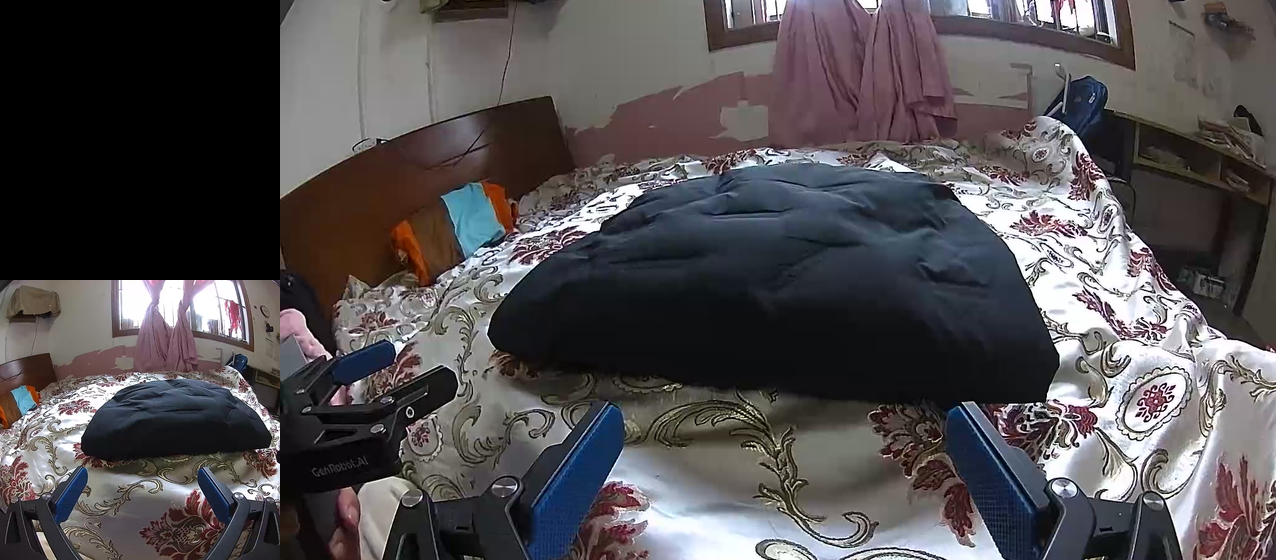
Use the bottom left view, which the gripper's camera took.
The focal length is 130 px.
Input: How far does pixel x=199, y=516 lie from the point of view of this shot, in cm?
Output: roughly 15.5 cm
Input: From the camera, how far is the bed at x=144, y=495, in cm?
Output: roughly 19.4 cm
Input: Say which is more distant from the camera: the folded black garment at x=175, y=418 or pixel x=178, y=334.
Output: pixel x=178, y=334
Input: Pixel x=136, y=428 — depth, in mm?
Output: roughly 262 mm
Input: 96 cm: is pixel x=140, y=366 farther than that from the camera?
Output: yes
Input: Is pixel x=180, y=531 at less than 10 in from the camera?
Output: yes
